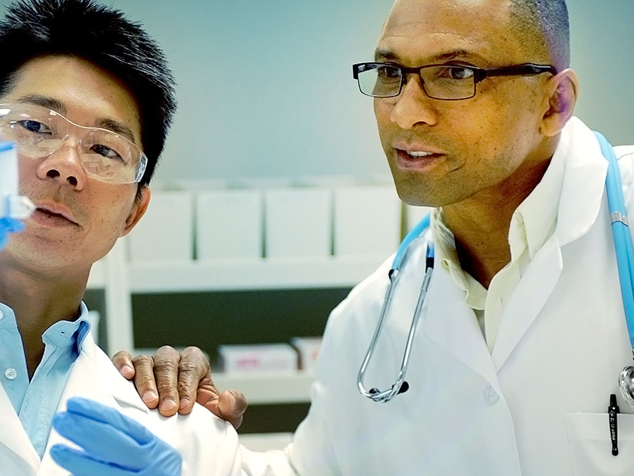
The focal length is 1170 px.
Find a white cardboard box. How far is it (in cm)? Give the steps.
Pixel: (257, 359)
Endpoints: (219, 356), (297, 359)
Size in the image = √((297 − 219)² + (359 − 356)²) = 78 px
True size ≈ 12.3 cm
Depth = focal length × true size ÷ size in the image = 1170 × 12.3 ÷ 78 = 184.5 cm
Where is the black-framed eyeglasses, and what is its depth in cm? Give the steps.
Pixel: (435, 78)
Endpoints: (359, 80), (553, 73)
Size in the image = √((553 − 359)² + (80 − 73)²) = 194 px
True size ≈ 19.2 cm
Depth = focal length × true size ÷ size in the image = 1170 × 19.2 ÷ 194 = 115.8 cm
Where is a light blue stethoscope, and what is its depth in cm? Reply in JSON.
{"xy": [630, 380], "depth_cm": 107.9}
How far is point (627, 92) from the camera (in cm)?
203.8
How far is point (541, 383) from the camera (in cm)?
113.9
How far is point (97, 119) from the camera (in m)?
1.115
